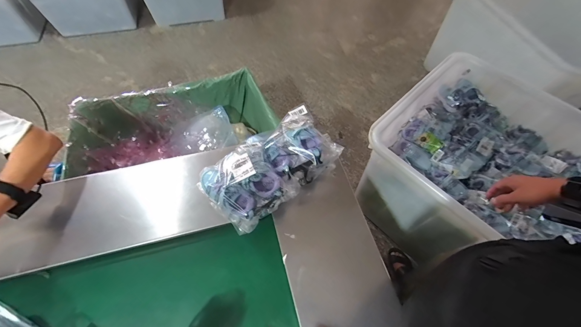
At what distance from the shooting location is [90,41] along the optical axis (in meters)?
2.13

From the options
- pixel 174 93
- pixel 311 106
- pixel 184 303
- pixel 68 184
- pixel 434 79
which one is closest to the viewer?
pixel 184 303

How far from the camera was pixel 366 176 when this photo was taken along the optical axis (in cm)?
119.0

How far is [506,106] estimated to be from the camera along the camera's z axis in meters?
1.19

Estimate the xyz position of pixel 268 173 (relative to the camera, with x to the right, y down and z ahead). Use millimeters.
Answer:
(-54, 24, 618)

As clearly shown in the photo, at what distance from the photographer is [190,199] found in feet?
2.71

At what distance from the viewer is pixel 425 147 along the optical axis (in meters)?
1.09

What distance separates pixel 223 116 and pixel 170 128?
27.7cm

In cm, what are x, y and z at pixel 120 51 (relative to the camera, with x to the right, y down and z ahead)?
(-138.0, -91.2, 209.0)

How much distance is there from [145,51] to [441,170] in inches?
90.32

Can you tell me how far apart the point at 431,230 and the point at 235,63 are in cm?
178.8

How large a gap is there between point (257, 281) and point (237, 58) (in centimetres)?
184.1

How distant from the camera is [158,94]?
1053mm

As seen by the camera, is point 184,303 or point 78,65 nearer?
point 184,303

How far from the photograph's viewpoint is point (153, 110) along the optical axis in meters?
1.11

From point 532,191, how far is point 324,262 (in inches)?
18.98

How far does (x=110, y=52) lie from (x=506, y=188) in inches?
103.10

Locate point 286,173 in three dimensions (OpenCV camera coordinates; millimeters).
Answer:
(-11, 26, 649)

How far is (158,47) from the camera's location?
213.7 cm

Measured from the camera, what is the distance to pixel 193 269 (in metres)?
0.65

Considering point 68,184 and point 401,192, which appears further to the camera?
point 401,192

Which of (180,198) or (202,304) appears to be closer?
(202,304)

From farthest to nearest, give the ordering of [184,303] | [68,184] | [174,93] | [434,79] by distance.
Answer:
[434,79]
[174,93]
[68,184]
[184,303]
